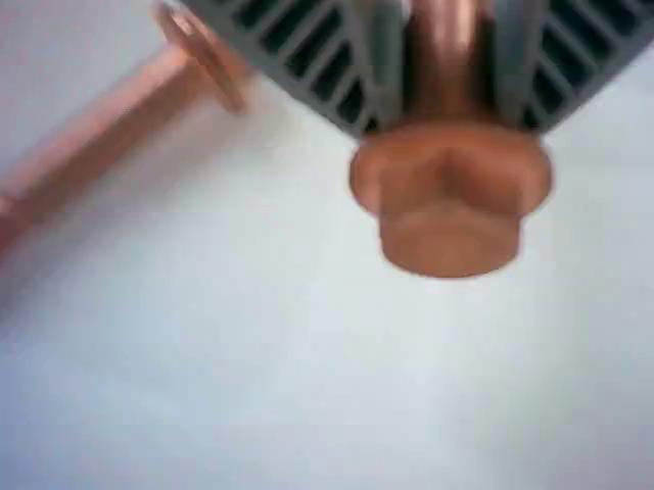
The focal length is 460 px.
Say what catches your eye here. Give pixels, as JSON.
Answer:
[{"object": "bolt", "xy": [450, 195]}]

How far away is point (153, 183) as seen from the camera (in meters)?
0.168
